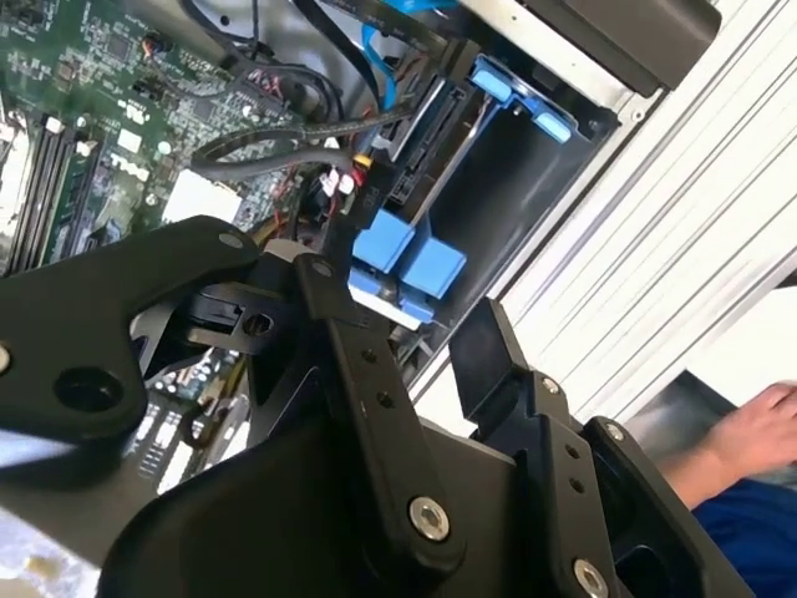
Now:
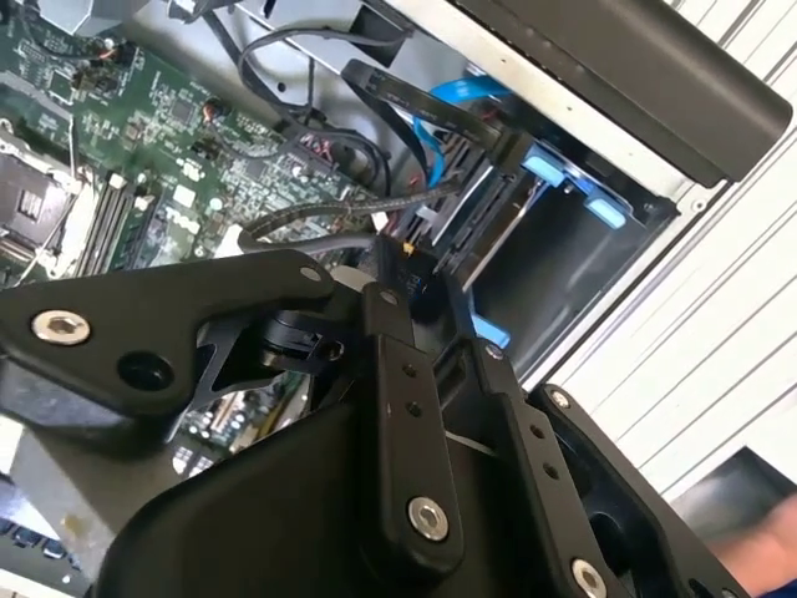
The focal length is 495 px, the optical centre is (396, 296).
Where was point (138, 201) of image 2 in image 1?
[80, 146]
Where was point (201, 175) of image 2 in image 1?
[145, 117]
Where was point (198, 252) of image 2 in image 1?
[149, 200]
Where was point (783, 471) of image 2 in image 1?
[719, 391]
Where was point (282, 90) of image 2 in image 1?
[225, 23]
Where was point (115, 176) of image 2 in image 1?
[51, 119]
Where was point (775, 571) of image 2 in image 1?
[712, 479]
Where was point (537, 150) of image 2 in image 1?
[485, 64]
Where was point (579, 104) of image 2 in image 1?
[523, 12]
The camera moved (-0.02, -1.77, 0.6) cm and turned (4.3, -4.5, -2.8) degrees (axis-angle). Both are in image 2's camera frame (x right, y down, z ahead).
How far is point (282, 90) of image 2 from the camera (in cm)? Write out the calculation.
Same point in image 1: (225, 23)
Lens distortion: small
Corrected for the turn = (225, 23) rotated by (-4.3, 4.5, 2.8) degrees = (285, 68)
Parallax in y = 68 - 90 = -22 px
Pixels from centre = 68 - 296 = -228 px
Depth = (focal length × move down - pixels from centre × move ahead) / parallax = (495 × (-1.77) - (-228) × 0.6) / (-22) = (-876.15 - (-136.8)) / (-22) = -739.35 / (-22) = 33.6 cm
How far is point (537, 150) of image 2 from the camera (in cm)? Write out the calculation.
Same point in image 1: (485, 64)
Lens distortion: small
Corrected for the turn = (485, 64) rotated by (-4.3, 4.5, 2.8) degrees = (533, 110)
Parallax in y = 110 - 150 = -40 px
Pixels from centre = 110 - 296 = -186 px
Depth = (focal length × move down - pixels from centre × move ahead) / parallax = (495 × (-1.77) - (-186) × 0.6) / (-40) = (-876.15 - (-111.6)) / (-40) = -764.55 / (-40) = 19.1 cm
